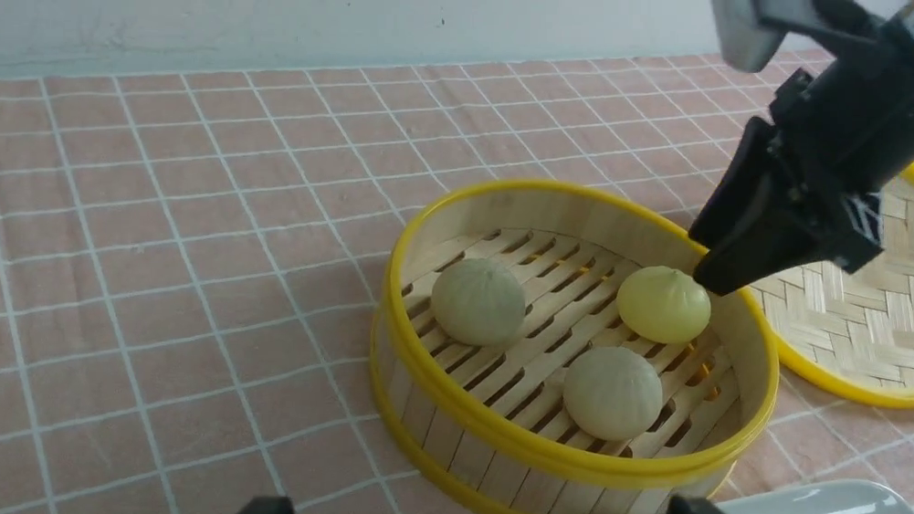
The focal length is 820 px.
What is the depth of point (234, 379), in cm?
43.2
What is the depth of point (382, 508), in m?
0.399
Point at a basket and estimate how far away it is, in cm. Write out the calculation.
Position in the image: (554, 482)
Edges: (381, 298), (760, 433)
Span in the image = sqrt((760 - 381)^2 + (433 - 298)^2) = 402 px
True span ≈ 19.8 cm
Depth = focal length * true span / span in the image = 820 * 19.8 / 402 = 40.4 cm
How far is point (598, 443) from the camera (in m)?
0.430
